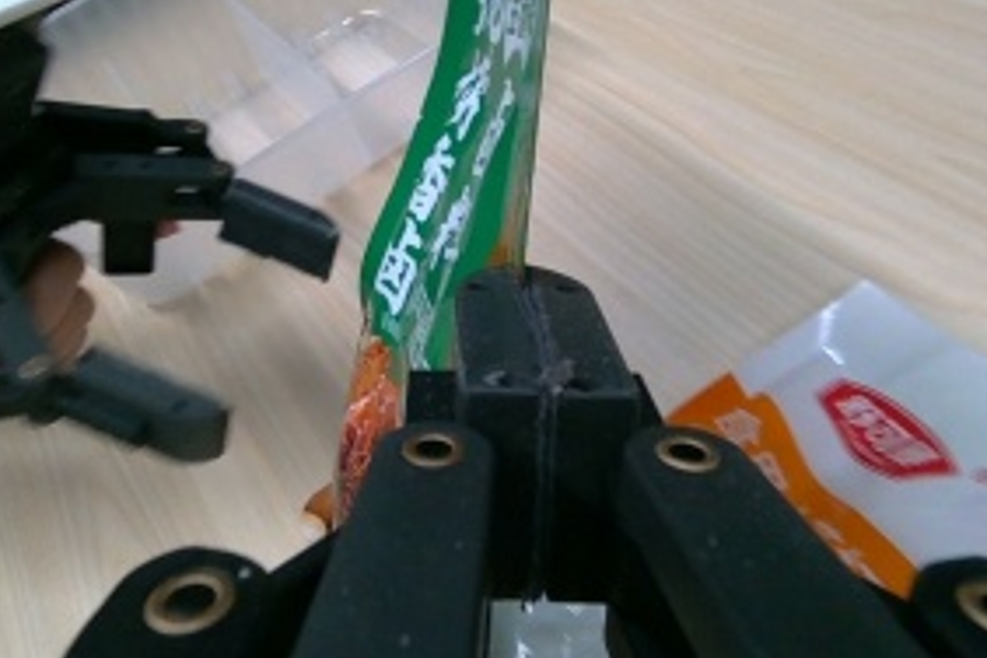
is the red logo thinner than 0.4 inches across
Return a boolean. false
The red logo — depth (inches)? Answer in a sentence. From the viewpoint of this photo, the red logo is 8.9 inches away.
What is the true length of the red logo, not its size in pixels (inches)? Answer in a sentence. The span of the red logo along its longest direction is 1.5 inches.
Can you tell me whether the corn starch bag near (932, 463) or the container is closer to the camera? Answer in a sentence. For the corn starch bag near (932, 463) versus the container, closer to the camera is the corn starch bag.
